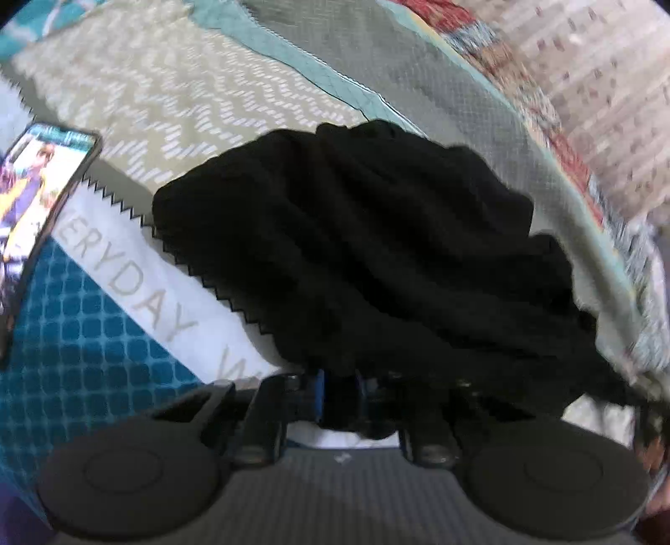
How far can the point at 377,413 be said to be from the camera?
10.2 centimetres

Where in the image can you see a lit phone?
(42, 196)

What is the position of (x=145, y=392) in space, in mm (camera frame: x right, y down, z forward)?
(-92, 47, 117)

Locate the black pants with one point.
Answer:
(369, 251)

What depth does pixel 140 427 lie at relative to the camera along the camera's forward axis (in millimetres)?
61

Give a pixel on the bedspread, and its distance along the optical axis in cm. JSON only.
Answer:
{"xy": [176, 100], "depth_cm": 18.7}

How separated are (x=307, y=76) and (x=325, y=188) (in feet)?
0.808

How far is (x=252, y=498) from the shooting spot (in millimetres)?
46

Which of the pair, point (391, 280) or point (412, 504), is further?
point (391, 280)

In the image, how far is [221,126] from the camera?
0.659 ft

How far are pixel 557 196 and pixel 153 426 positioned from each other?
681 mm

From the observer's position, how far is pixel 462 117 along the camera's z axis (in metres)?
0.468

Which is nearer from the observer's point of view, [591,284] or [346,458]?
[346,458]

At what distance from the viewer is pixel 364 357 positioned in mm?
143

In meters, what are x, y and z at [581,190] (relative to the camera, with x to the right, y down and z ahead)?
(0.673, -0.287, 0.675)

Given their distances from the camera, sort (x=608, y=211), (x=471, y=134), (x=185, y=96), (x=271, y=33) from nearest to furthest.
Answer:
(x=185, y=96) → (x=271, y=33) → (x=471, y=134) → (x=608, y=211)

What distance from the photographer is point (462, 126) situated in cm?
47.4

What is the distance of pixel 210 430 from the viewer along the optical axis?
0.227 feet

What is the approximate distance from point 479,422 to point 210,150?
21.7 centimetres

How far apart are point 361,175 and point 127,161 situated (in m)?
0.148
